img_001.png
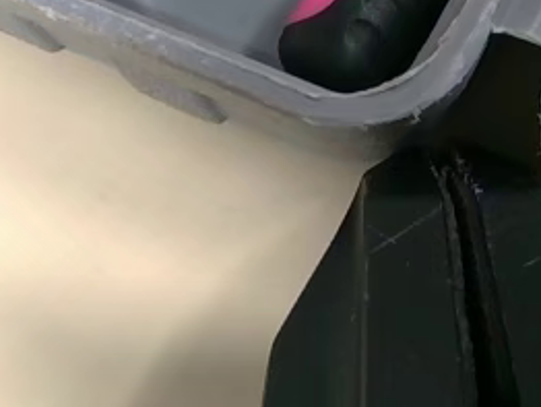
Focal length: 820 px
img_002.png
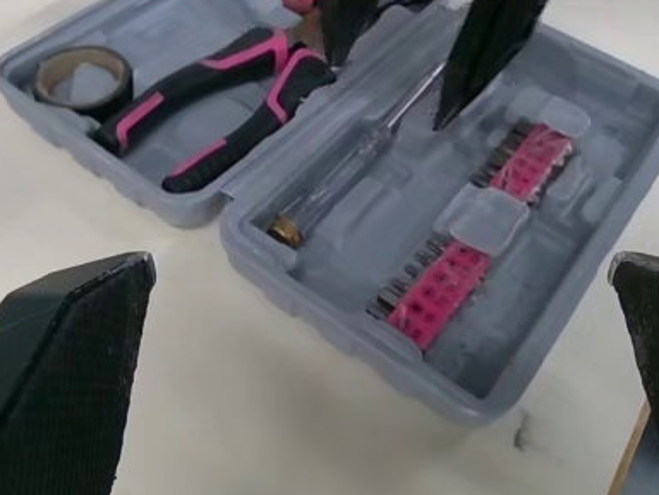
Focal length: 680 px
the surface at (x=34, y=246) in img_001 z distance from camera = 10.6 centimetres
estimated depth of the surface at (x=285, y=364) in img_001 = 6.8 centimetres
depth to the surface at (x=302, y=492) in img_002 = 20.7 centimetres
